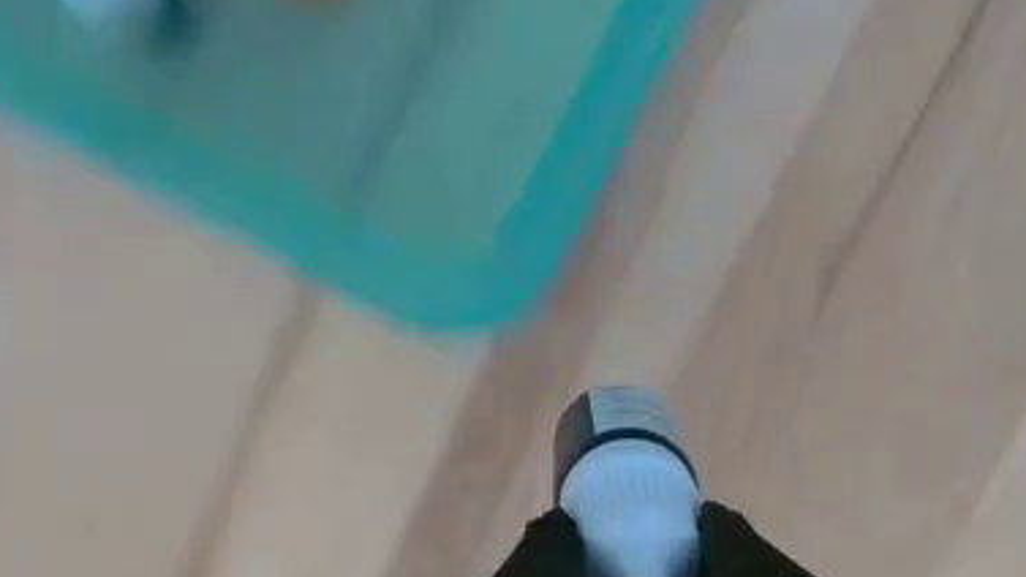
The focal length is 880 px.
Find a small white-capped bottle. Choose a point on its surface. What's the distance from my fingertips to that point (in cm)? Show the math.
Where the fingertips would meet: at (625, 538), depth ~ 11.0 cm
Small white-capped bottle: at (624, 499), depth ~ 9.8 cm
Forward = object depth - fingertip depth = 9.8 - 11.0 = -1.2 cm
Right of the fingertips ~ -0.1 cm
Down from the fingertips ~ -0.6 cm
Total distance = sqrt(forward**2 + right**2 + down**2) = sqrt((-1.2)**2 + (-0.1)**2 + (-0.6)**2) = 1.3 cm
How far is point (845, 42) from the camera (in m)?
0.22
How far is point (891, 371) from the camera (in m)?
0.24
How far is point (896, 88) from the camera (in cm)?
22.6
